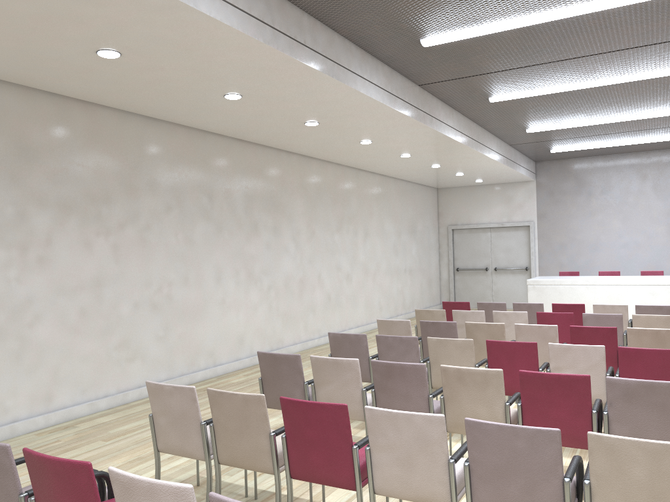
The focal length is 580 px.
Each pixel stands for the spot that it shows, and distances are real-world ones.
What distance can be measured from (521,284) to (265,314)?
29.3 feet

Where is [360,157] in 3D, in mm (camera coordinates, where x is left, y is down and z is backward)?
(-489, -1773, -10972)

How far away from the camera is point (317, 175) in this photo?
10987 mm

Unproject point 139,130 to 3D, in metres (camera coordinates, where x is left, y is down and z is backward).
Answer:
(2.43, -1.51, -7.23)

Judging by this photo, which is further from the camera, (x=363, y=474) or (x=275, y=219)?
(x=275, y=219)

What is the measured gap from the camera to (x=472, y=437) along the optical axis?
2847 mm

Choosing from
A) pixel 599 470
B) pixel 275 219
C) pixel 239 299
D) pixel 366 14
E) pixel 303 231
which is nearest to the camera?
pixel 599 470

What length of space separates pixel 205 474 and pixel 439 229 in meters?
13.2

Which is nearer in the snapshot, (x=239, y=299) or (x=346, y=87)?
(x=346, y=87)

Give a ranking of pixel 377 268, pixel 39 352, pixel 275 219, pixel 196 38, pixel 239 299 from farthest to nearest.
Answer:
pixel 377 268 > pixel 275 219 > pixel 239 299 > pixel 39 352 > pixel 196 38

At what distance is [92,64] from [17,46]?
2.11 feet

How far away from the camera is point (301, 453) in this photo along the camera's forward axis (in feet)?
11.1

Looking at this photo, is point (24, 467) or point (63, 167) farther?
point (63, 167)

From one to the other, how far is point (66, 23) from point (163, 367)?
4476 millimetres

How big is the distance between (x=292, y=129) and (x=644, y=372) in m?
5.51

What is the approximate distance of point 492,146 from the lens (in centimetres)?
1155

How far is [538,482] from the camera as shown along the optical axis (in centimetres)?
272

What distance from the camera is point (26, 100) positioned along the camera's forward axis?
594 centimetres

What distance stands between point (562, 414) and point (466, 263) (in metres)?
13.0

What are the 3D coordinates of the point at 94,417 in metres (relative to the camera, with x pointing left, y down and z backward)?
(2.62, 1.81, -6.32)

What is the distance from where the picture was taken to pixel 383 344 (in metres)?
5.77

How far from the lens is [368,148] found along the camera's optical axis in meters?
9.96

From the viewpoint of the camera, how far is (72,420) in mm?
6215
